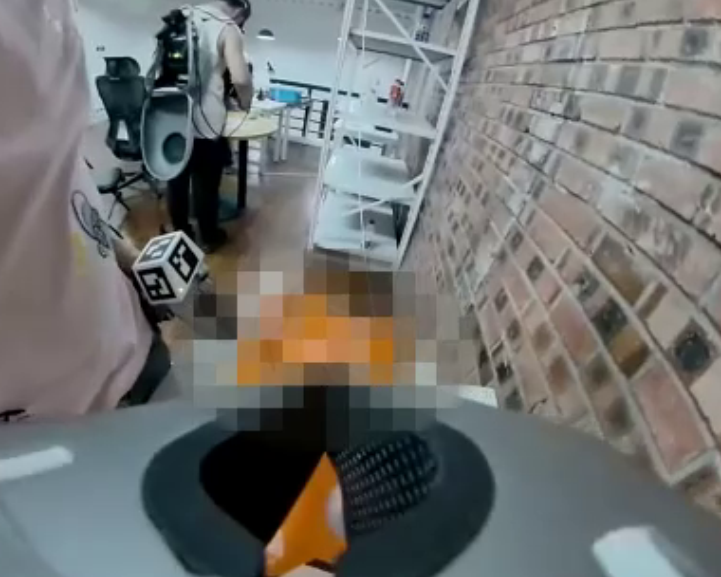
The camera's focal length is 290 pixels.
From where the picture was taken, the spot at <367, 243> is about 1.96 m away.
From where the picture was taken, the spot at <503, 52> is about 0.70 m away.
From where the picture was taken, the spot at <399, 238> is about 2.05 m away.
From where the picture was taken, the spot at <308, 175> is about 3.11 m away.
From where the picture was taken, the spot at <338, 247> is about 1.86 m away.
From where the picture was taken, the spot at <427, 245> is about 1.34 m away.
